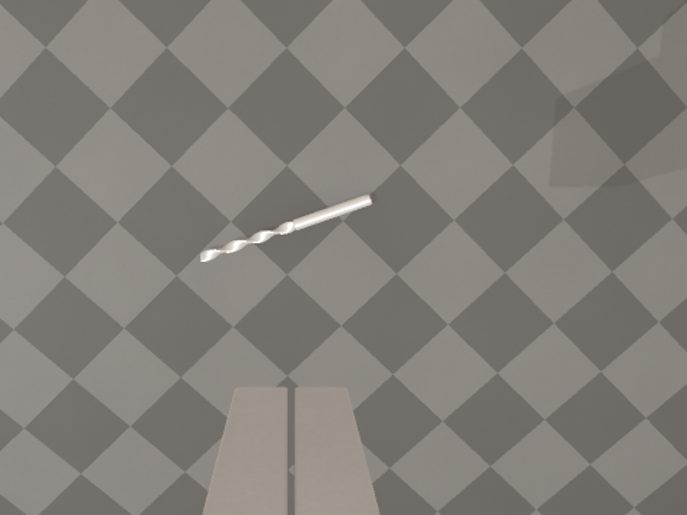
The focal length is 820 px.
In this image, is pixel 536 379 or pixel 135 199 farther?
pixel 536 379

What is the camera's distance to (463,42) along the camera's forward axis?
22.3 centimetres

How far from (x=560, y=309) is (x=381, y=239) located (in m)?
0.059

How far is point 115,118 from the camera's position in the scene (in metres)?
0.220

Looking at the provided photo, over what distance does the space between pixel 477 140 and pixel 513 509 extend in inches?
4.73

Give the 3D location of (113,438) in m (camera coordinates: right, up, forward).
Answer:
(-0.070, -0.055, 0.247)

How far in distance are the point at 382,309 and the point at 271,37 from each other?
0.084 m

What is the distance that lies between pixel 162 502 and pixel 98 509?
20mm

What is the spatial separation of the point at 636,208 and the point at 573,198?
1.9 centimetres

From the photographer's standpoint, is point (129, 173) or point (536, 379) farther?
point (536, 379)

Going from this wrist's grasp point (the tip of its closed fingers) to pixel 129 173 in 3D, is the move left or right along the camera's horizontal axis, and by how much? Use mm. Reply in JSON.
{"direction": "left", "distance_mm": 52}

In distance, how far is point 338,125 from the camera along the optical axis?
226 mm

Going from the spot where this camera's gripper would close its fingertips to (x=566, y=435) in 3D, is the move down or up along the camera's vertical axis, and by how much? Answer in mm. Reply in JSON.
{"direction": "down", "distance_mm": 27}

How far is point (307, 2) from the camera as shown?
21.6 centimetres

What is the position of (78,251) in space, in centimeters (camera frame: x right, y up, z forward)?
(-7.6, 0.2, 22.9)

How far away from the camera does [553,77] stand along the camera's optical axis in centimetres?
22.8

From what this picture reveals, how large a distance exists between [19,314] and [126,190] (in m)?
0.049

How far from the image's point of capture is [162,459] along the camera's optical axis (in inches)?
9.84

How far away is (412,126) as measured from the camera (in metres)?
0.228

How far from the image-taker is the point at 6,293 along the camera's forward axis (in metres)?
0.231

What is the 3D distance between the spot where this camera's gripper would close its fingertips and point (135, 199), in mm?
126

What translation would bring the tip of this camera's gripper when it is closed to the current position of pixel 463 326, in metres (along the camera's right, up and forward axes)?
(0.043, 0.008, 0.126)

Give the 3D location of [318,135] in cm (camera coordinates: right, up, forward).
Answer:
(-0.7, 3.4, 22.6)

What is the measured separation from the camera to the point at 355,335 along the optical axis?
0.244 meters
